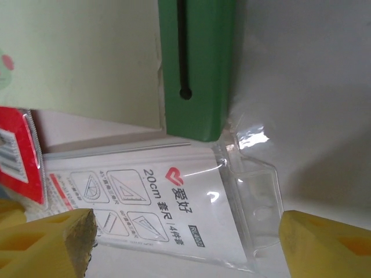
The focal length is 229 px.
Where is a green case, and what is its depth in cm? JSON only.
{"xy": [200, 63], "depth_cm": 7.0}
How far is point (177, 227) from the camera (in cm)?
13.0
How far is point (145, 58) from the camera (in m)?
0.079
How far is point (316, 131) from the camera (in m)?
0.078
